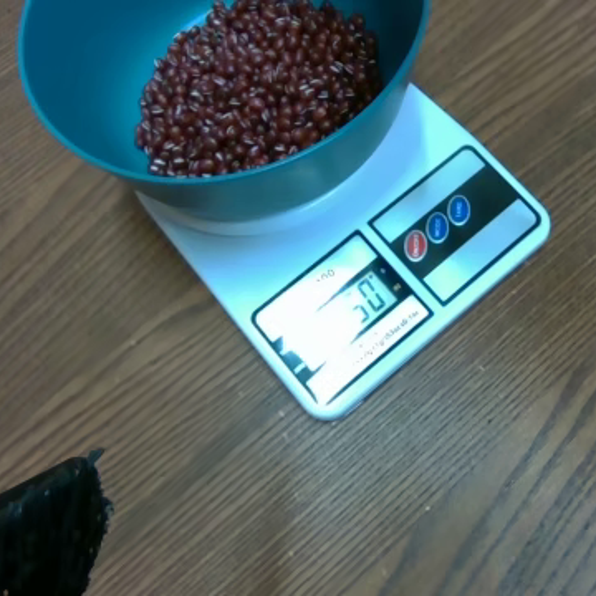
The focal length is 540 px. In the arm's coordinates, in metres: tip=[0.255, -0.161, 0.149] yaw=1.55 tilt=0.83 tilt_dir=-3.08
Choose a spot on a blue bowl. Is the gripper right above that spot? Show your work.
Blue bowl: at (91, 42)
Going straight down, the gripper lands at: (395, 500)
Offset right in the picture ≈ -0.137 m
Offset up in the picture ≈ 0.198 m
Picture right, in the arm's axes = (cos(yaw), sin(yaw)) = (cos(1.55), sin(1.55)) = (0.021, 1.000)
Picture up, in the arm's axes = (-sin(yaw), cos(yaw)) = (-1.000, 0.021)
Move = offset right * picture right + offset up * picture up = -0.137 * (0.021, 1.000) + 0.198 * (-1.000, 0.021) = (-0.201, -0.133) m
Goal = tip + move = (0.255, -0.161) + (-0.201, -0.133) = (0.054, -0.294) m
Distance to move = sqrt((-0.201)^2 + (-0.133)^2) = 0.241 m
Lined up (within 0.02 m)? 0.241 >= 0.02, so no
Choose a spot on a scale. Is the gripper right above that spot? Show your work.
Scale: at (341, 278)
Going straight down, the gripper lands at: (395, 500)
Offset right in the picture ≈ -0.024 m
Offset up in the picture ≈ 0.100 m
Picture right, in the arm's axes = (cos(yaw), sin(yaw)) = (cos(1.55), sin(1.55)) = (0.021, 1.000)
Picture up, in the arm's axes = (-sin(yaw), cos(yaw)) = (-1.000, 0.021)
Move = offset right * picture right + offset up * picture up = -0.024 * (0.021, 1.000) + 0.100 * (-1.000, 0.021) = (-0.101, -0.022) m
Goal = tip + move = (0.255, -0.161) + (-0.101, -0.022) = (0.154, -0.183) m
Distance to move = sqrt((-0.101)^2 + (-0.022)^2) = 0.103 m
Lined up (within 0.02 m)? 0.103 >= 0.02, so no
